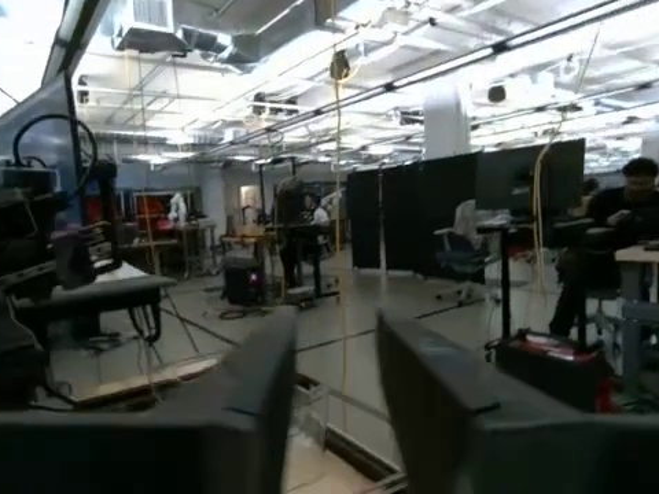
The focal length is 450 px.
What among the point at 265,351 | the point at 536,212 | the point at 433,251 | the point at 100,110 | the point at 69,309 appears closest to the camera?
the point at 265,351

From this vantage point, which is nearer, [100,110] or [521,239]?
[521,239]

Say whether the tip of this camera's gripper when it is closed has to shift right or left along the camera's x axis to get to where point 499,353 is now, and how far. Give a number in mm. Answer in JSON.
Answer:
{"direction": "right", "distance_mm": 966}

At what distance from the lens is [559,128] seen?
5.136m

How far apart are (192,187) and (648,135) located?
501.8cm

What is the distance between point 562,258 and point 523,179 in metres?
0.600

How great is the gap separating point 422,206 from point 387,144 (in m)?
0.934

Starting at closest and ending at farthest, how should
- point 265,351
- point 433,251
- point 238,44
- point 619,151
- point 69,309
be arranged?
point 265,351
point 69,309
point 238,44
point 619,151
point 433,251

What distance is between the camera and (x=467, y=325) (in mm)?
4317

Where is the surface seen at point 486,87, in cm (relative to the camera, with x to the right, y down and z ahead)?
(184.6, -189.5, 544.5)

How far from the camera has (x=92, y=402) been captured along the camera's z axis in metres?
0.750

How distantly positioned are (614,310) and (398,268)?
3457 millimetres

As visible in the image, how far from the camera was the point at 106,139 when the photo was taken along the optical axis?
4.715 m

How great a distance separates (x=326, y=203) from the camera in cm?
603.9

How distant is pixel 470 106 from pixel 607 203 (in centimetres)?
277.2

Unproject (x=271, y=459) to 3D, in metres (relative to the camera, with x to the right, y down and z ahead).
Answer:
(-0.009, 0.033, 0.069)

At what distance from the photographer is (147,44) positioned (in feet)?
10.421

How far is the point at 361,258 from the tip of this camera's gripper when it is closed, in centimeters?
660.4

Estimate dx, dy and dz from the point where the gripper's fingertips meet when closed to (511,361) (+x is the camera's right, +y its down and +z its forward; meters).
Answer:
(1.006, 0.621, 2.460)

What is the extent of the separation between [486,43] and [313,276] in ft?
10.736

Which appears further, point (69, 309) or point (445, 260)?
point (445, 260)

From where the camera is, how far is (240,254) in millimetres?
5672

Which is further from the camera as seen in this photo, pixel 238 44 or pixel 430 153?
pixel 430 153

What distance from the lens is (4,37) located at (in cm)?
346.6

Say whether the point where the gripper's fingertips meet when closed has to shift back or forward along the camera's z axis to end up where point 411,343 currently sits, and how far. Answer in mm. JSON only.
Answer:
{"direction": "back", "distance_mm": 25}

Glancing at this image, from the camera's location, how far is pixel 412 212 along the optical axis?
6156 mm

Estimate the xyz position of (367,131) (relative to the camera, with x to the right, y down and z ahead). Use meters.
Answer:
(0.468, -1.483, 5.779)
